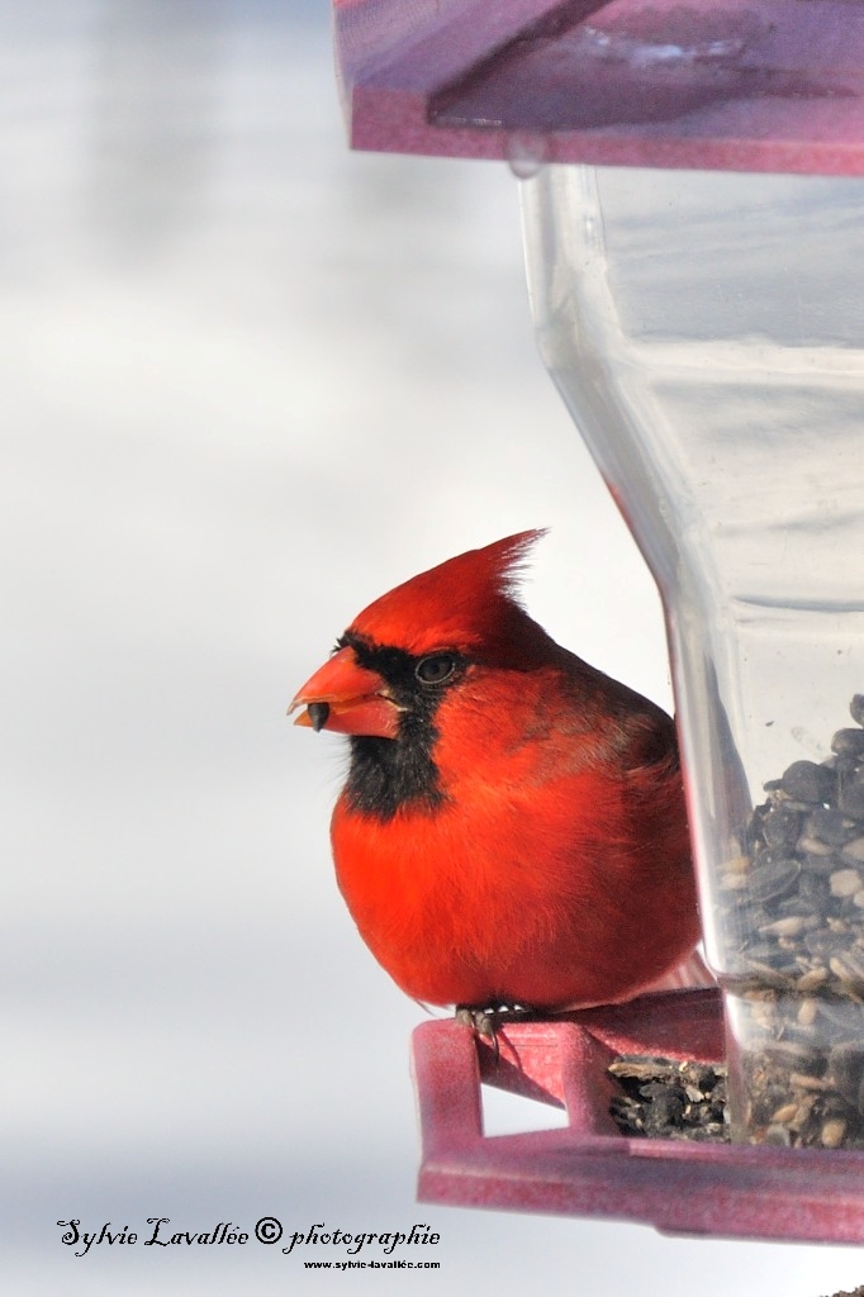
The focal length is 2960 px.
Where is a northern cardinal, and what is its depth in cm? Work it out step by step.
Pixel: (501, 799)
Opposite edges: (399, 585), (598, 1002)
Size in the image = √((598 − 399)² + (1002 − 585)²) = 462 px
Physical size ≈ 10.5 cm
Distance = focal length × physical size / size in the image = 2960 × 10.5 / 462 = 67.3 cm
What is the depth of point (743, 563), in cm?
57.0
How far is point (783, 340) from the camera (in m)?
0.55
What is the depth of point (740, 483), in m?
0.56
